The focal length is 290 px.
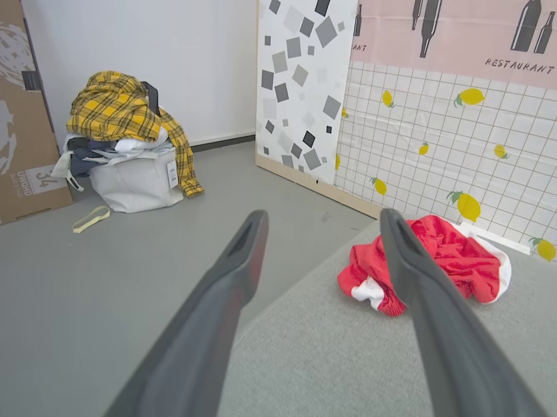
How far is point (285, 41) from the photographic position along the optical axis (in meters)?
1.190

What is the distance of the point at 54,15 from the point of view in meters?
1.115

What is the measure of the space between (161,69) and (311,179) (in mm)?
946

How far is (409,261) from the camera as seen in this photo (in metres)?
0.079

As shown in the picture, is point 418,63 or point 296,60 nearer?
point 418,63

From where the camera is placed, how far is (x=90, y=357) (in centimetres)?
70.5

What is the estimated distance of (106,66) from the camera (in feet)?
4.295

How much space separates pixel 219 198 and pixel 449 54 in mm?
1057

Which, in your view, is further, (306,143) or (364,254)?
(306,143)

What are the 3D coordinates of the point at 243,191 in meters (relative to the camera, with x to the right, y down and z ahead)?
(-0.168, -0.087, 1.401)

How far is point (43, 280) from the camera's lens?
91.0 cm

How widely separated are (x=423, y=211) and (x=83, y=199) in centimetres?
143.2

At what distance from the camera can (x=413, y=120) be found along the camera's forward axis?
0.932m

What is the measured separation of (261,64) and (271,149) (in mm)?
407

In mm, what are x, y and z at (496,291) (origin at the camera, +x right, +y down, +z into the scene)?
(260, 100, 309)

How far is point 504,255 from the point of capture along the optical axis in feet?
1.088

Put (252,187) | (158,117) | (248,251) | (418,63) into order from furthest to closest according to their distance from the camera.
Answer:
(252,187) > (158,117) > (418,63) > (248,251)

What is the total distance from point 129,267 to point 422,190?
1.039 metres

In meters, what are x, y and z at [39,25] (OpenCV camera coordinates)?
(-0.908, -0.697, 1.099)

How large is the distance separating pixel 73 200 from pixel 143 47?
0.774 m

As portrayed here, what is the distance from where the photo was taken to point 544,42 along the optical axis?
2.043ft

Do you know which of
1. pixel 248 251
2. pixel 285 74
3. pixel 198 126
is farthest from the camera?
pixel 198 126

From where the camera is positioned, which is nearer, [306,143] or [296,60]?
[296,60]
